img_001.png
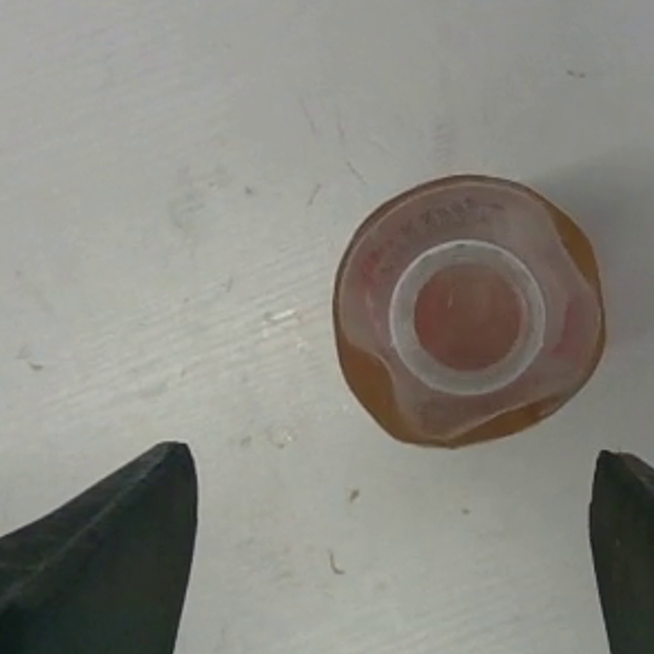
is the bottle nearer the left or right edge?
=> right
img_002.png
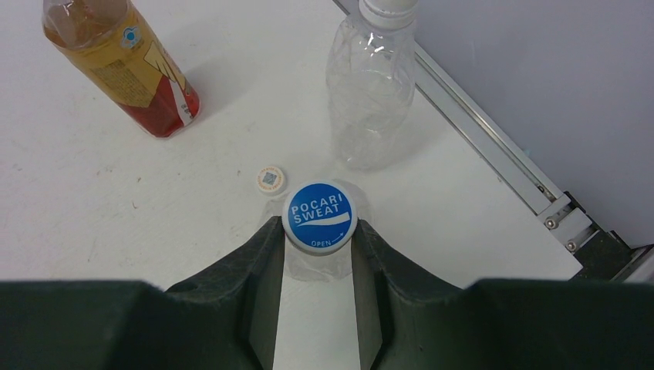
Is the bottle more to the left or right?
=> left
